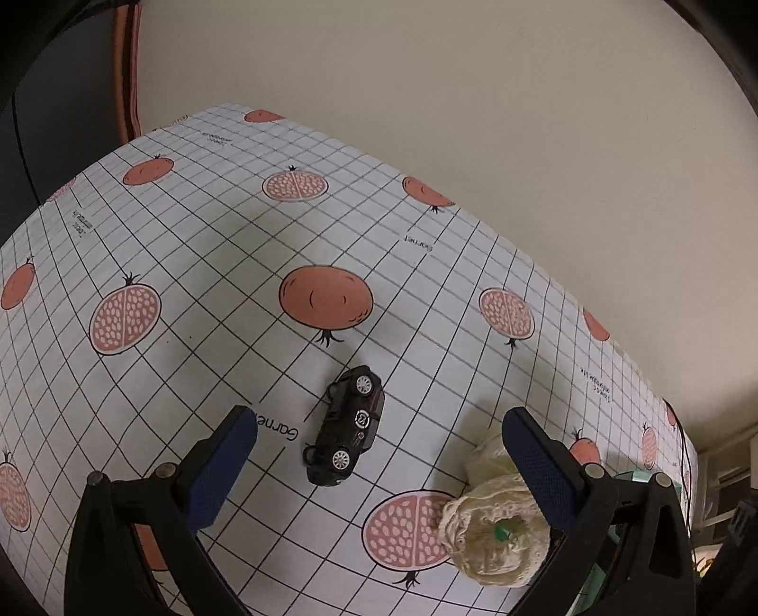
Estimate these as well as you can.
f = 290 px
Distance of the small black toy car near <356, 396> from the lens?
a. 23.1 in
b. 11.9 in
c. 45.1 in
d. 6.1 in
d.
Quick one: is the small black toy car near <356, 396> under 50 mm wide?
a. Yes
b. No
a.
